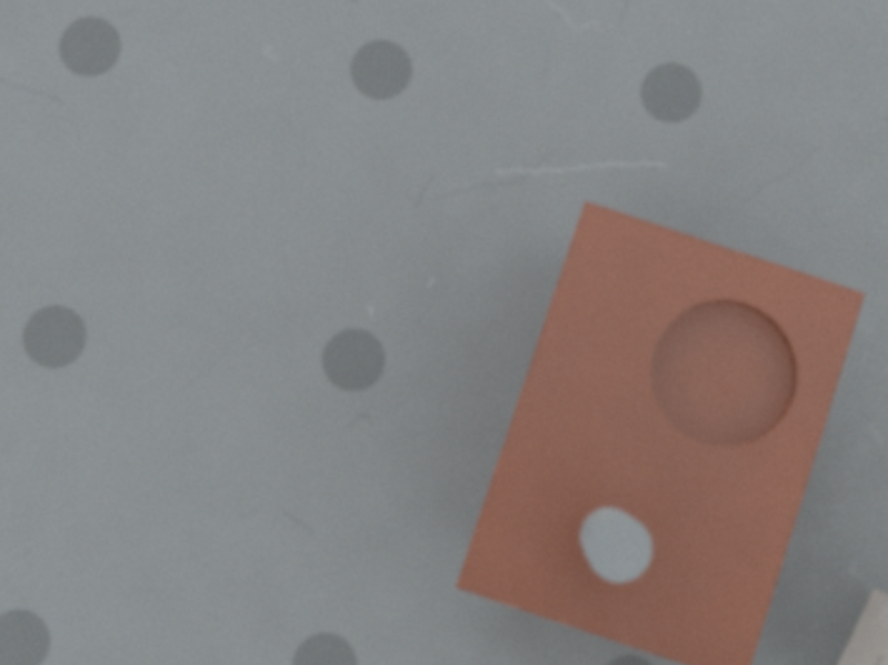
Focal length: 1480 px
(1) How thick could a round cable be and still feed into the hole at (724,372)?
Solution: About 0.02 metres
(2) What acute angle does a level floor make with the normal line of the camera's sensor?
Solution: About 84°
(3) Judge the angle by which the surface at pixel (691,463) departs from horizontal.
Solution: About 0°
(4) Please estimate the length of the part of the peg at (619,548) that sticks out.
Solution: About 0.03 metres
